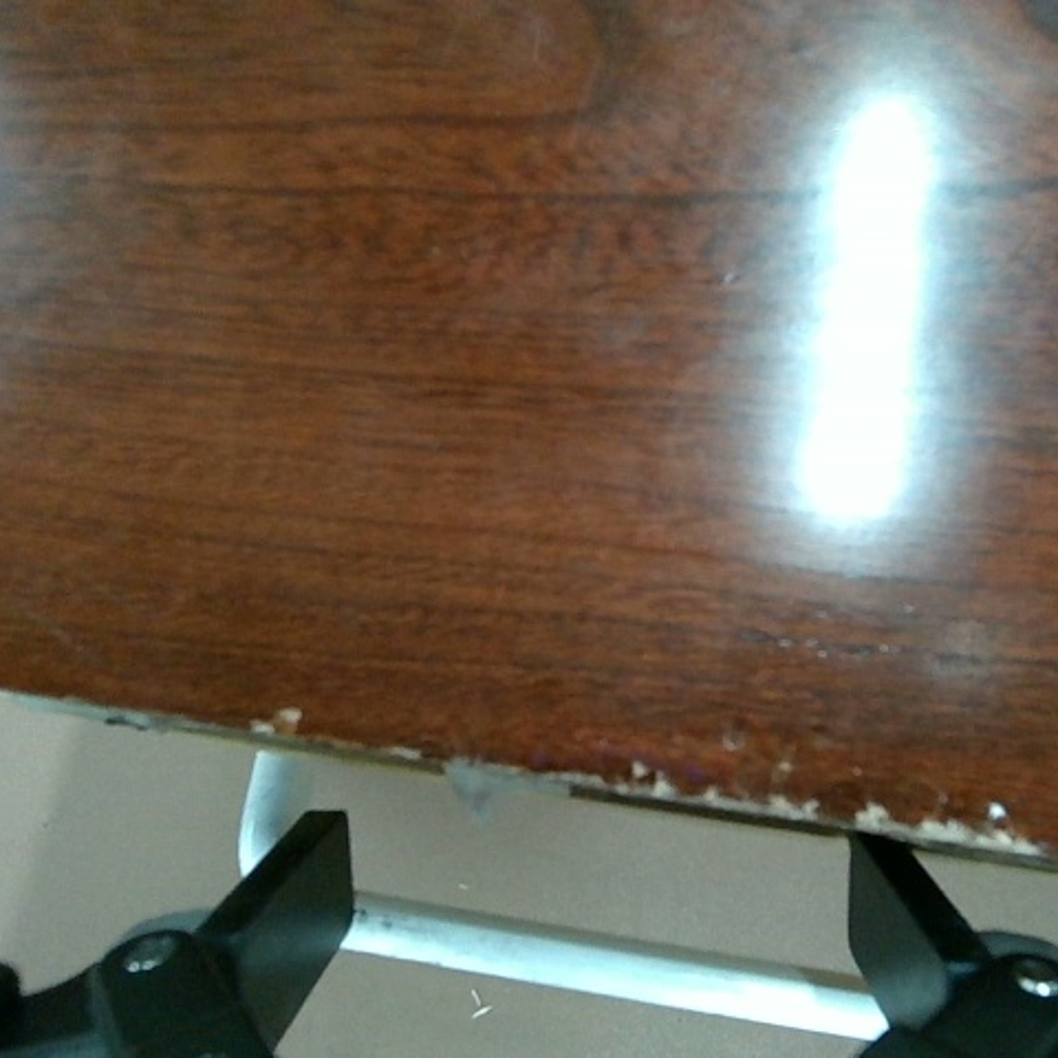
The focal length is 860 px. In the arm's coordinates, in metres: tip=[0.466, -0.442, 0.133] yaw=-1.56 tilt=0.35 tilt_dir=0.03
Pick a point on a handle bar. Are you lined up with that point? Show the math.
Handle bar: at (605, 957)
Where the gripper would land: (631, 820)
Offset right in the picture ≈ 0.000 m
Offset up in the picture ≈ -0.021 m
Picture right, in the arm's axes = (cos(yaw), sin(yaw)) = (cos(-1.56), sin(-1.56)) = (0.011, -1.000)
Picture up, in the arm's axes = (-sin(yaw), cos(yaw)) = (1.000, 0.011)
Move = offset right × picture right + offset up × picture up = 0.000 × (0.011, -1.000) + (-0.021) × (1.000, 0.011) = (-0.021, 0.000) m
Goal = tip + move = (0.466, -0.442) + (-0.021, 0.000) = (0.445, -0.442) m
Distance to move = √((-0.021)² + 0.000²) = 0.021 m
Lined up (within 0.02 m)? 0.021 ≥ 0.02, so no
